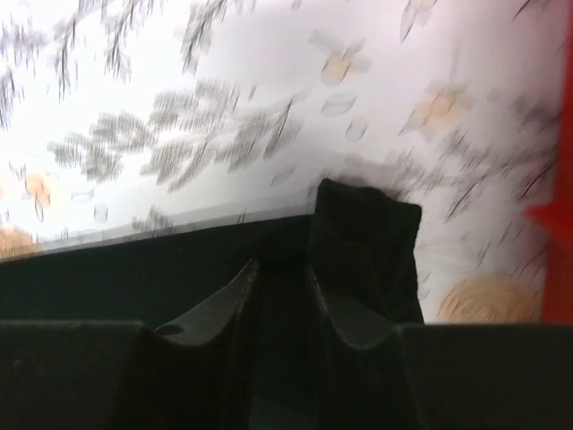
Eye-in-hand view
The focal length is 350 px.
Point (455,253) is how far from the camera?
It's about 14.4 centimetres away.

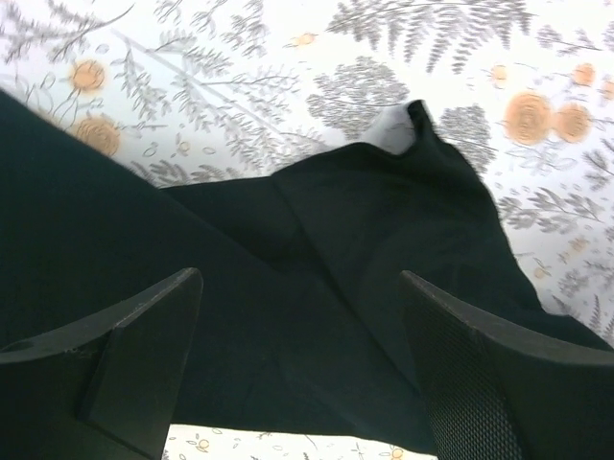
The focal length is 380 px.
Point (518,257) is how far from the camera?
It's about 31.0 centimetres away.

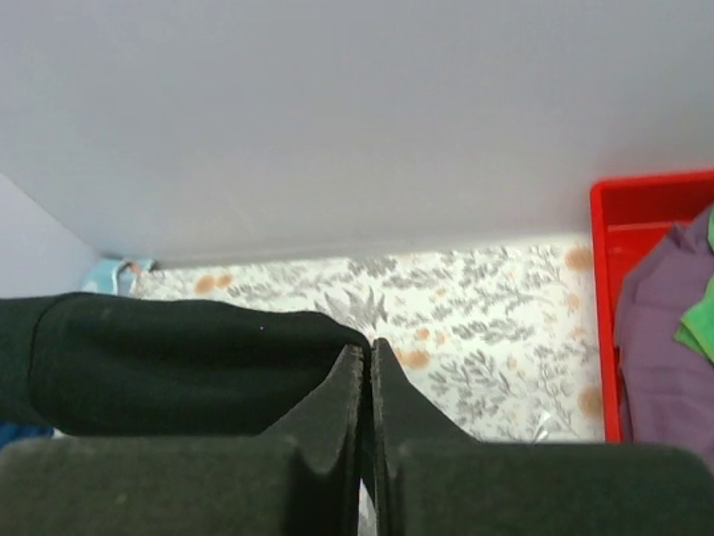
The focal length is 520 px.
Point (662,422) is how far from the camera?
It's about 47.4 centimetres away.

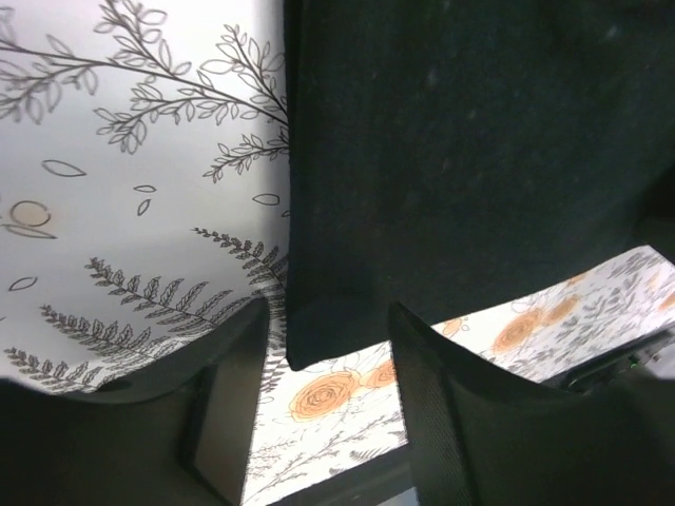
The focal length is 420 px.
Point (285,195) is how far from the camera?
It's about 12.5 centimetres away.

